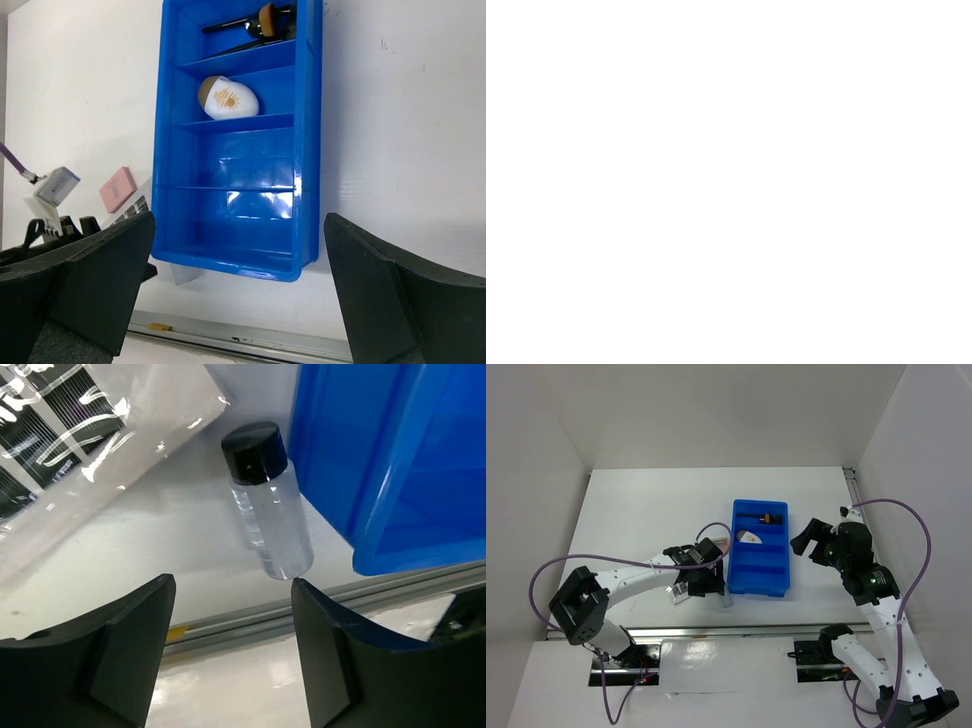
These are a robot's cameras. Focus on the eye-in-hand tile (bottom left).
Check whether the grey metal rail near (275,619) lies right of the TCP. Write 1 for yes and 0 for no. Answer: 1
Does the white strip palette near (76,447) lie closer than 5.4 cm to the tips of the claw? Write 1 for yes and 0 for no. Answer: 0
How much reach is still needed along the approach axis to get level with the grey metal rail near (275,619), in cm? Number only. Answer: 3.8
